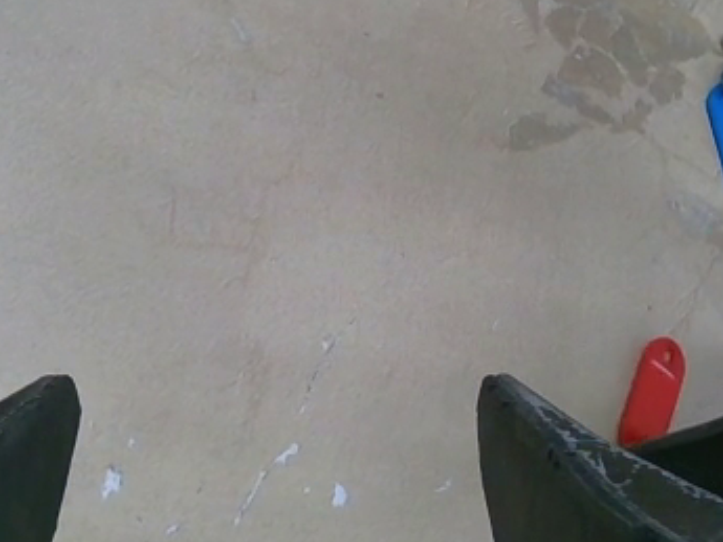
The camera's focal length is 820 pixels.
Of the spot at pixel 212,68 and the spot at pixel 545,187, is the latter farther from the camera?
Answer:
yes
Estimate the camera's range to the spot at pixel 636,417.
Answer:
304 mm
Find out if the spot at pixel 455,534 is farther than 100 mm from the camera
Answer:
yes
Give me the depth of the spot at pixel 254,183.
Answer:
266 mm
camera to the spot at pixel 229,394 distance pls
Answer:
252 mm
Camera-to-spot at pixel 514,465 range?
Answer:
122 mm
